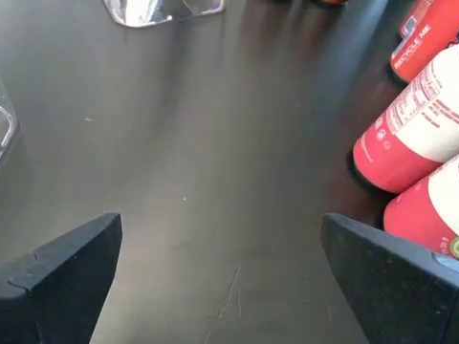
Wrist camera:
To line up with the soda can at <442, 114>, the gripper must shift right.
Along the gripper's pointing direction, the soda can at <442, 114> lies ahead of the fingertips by 4.0 inches.
